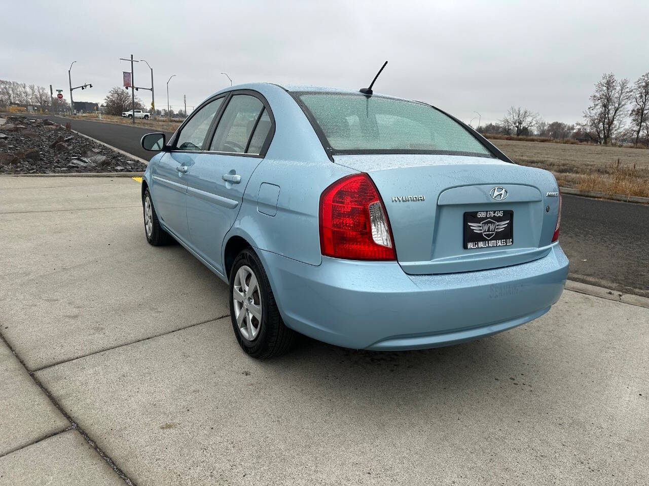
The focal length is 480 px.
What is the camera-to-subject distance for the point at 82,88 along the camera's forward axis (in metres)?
74.9

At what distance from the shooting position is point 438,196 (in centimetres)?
221

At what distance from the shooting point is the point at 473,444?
2215 millimetres

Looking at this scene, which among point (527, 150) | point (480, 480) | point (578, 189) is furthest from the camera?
point (527, 150)

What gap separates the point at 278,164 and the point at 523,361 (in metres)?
1.97

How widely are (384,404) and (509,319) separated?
2.56ft

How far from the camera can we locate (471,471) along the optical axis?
203cm

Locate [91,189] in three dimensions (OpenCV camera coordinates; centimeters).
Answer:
(-427, -99, 882)

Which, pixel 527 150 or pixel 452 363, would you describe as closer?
pixel 452 363

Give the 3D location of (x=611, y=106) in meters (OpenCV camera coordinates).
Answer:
(40.38, -19.28, 67.62)

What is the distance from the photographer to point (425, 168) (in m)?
2.26

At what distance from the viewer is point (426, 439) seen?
2.24 metres

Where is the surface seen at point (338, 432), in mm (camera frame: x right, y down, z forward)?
(68, 892, 2266)

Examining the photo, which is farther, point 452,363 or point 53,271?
point 53,271

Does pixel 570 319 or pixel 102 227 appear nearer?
pixel 570 319

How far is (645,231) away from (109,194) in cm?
863

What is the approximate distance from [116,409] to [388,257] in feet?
4.95

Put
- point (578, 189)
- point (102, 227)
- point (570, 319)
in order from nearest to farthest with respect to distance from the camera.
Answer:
point (570, 319)
point (102, 227)
point (578, 189)

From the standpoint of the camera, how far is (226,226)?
3.02m

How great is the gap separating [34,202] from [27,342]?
16.7 feet

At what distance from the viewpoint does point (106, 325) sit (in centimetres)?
324

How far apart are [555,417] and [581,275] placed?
9.15 feet

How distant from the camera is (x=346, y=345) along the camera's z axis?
227 centimetres
